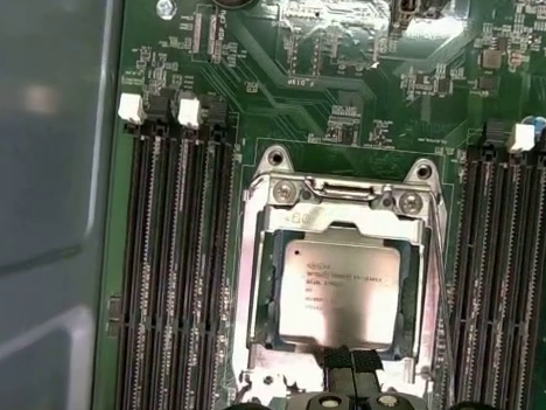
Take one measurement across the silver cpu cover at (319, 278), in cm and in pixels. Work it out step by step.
Real span ≈ 7.7 cm
Edges: (238, 272), (440, 287)
Apparent span = sqrt((440 - 238)^2 + (287 - 272)^2) = 203 px
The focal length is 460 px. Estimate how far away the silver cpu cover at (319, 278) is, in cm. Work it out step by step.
Depth = focal length * real span / apparent span = 460 * 7.7 / 203 = 17.4 cm
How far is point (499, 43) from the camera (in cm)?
17.3
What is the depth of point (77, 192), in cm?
15.8
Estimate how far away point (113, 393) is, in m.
0.176
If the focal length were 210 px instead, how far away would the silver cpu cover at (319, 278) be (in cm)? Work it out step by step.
Depth = focal length * real span / apparent span = 210 * 7.7 / 203 = 8.0 cm
